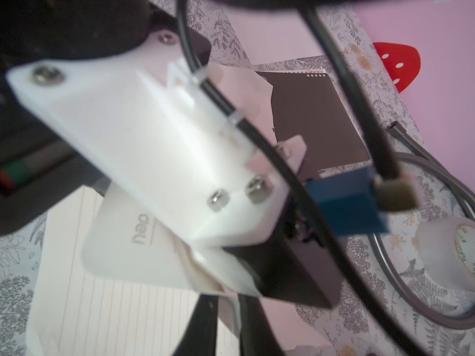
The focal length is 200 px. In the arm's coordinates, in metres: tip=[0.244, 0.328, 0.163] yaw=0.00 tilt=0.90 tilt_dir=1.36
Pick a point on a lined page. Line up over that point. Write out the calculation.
Lined page: at (94, 315)
Going straight down, the gripper lands at: (228, 290)
Gap right in the image ~ -0.096 m
Gap up in the image ~ -0.031 m
Image right, in the arm's axes = (cos(yaw), sin(yaw)) = (cos(0.00), sin(0.00)) = (1.000, 0.000)
Image up, in the arm's axes = (-sin(yaw), cos(yaw)) = (0.000, 1.000)
Move = gap right * image right + gap up * image up = -0.096 * (1.000, 0.000) + (-0.031) * (0.000, 1.000) = (-0.096, -0.031) m
Target = tip + move = (0.244, 0.328) + (-0.096, -0.031) = (0.148, 0.297) m
Length of the move = sqrt((-0.096)**2 + (-0.031)**2) = 0.101 m
Lined up before moving (within 0.02 m)? 0.101 >= 0.02, so no
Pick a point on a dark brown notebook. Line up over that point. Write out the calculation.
Dark brown notebook: at (308, 110)
Going straight down, the gripper lands at: (228, 290)
Gap right in the image ~ 0.198 m
Gap up in the image ~ 0.271 m
Image right, in the arm's axes = (cos(yaw), sin(yaw)) = (cos(0.00), sin(0.00)) = (1.000, 0.000)
Image up, in the arm's axes = (-sin(yaw), cos(yaw)) = (0.000, 1.000)
Move = gap right * image right + gap up * image up = 0.198 * (1.000, 0.000) + 0.271 * (0.000, 1.000) = (0.198, 0.271) m
Target = tip + move = (0.244, 0.328) + (0.198, 0.271) = (0.442, 0.599) m
Length of the move = sqrt(0.198**2 + 0.271**2) = 0.336 m
Lined up before moving (within 0.02 m)? 0.336 >= 0.02, so no
